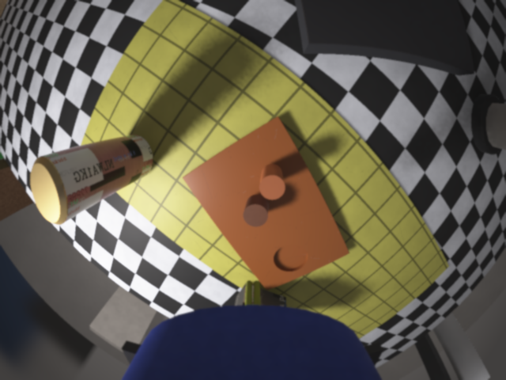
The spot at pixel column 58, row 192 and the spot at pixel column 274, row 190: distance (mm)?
161 mm

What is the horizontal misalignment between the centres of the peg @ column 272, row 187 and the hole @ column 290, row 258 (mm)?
105 mm

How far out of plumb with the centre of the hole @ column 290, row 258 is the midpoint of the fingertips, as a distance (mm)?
66 mm

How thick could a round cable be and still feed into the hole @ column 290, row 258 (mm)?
41 mm

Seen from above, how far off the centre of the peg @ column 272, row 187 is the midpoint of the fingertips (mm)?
48 mm

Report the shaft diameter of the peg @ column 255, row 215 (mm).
23 mm

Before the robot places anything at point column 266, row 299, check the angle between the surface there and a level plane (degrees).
90 degrees

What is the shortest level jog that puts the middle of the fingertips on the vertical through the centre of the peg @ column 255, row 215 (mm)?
14 mm

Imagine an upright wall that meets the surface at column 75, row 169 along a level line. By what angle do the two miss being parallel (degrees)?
0 degrees

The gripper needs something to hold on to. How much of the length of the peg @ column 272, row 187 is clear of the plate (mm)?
44 mm

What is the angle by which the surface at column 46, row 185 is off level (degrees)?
0 degrees

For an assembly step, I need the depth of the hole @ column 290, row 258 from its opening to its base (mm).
6 mm

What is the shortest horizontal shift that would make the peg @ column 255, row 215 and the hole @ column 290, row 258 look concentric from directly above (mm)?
80 mm

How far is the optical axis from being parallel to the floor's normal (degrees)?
19 degrees

